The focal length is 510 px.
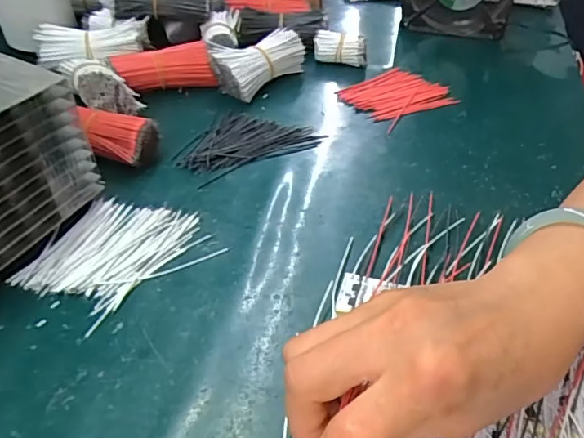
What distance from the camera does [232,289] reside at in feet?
1.042

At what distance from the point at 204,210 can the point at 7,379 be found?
6.10 inches

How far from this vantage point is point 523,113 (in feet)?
1.556

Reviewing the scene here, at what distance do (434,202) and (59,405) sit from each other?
27.0 cm

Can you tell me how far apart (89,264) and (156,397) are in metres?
0.106

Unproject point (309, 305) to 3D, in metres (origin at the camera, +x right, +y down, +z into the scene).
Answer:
(0.011, 0.052, 0.305)

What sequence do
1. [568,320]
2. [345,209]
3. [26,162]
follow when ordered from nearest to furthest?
[568,320], [26,162], [345,209]

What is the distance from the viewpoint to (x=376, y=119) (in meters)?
0.460

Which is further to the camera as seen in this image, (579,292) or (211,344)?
(211,344)

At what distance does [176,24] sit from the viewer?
539 millimetres

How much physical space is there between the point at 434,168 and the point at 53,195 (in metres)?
0.272

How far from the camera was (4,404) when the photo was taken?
263mm

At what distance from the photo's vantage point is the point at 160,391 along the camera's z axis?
267 millimetres

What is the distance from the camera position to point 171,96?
0.492 m

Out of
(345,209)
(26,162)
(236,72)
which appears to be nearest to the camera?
(26,162)

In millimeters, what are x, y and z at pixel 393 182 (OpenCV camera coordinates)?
(80, -28, 396)

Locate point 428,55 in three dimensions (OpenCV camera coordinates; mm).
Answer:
(161, -189, 597)

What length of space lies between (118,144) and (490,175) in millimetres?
285

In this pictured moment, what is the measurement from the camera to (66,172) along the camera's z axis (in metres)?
0.345

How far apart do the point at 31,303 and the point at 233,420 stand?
5.57 inches

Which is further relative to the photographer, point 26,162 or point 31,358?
point 26,162

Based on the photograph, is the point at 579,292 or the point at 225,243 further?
the point at 225,243

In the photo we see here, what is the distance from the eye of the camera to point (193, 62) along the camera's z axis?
481 millimetres
